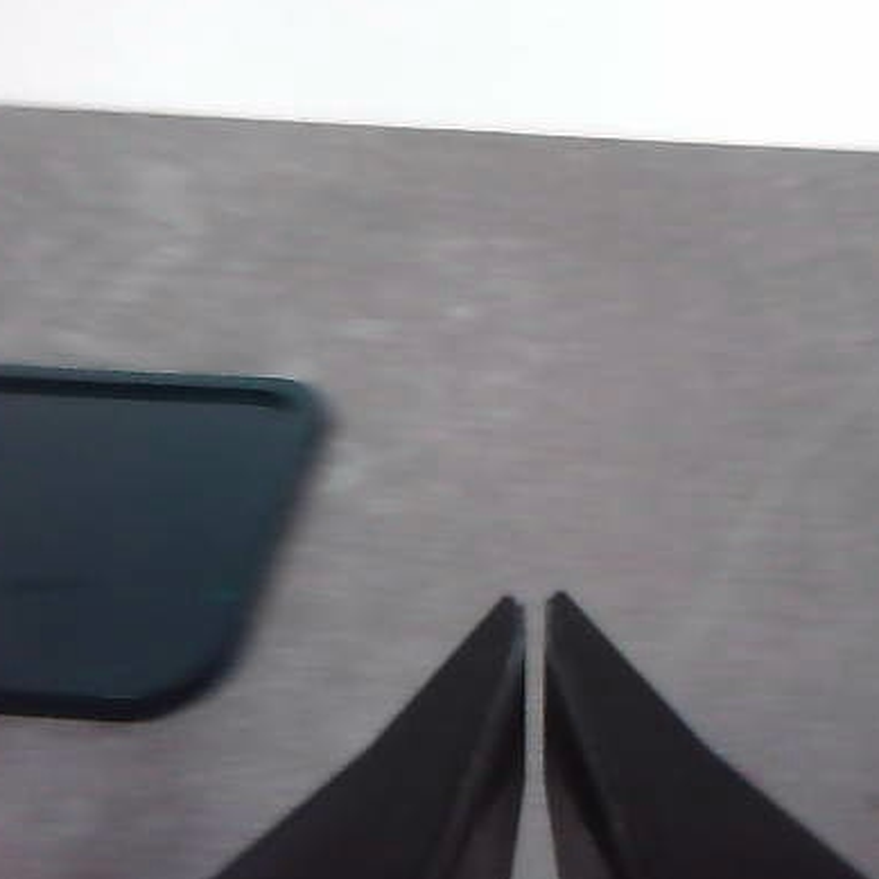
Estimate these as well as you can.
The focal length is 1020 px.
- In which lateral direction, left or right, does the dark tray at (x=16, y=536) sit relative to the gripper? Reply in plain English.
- Left, I think.
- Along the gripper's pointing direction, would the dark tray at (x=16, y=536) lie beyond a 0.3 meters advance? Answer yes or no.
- no
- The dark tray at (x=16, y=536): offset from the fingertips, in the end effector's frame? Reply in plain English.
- It's 0.161 meters left, 0.088 meters down and 0.179 meters forward.
